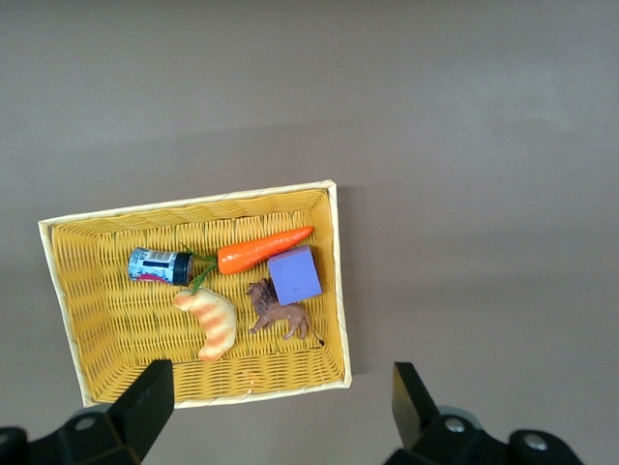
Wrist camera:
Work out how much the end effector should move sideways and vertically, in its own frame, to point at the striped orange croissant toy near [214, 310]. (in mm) left: 124mm and down: 91mm
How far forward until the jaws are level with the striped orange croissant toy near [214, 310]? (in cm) 36.0cm
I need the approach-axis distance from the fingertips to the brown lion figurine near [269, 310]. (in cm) 36.1cm
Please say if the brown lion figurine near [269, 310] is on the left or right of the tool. left
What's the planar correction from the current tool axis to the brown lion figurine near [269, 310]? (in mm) left: 46mm and down: 91mm
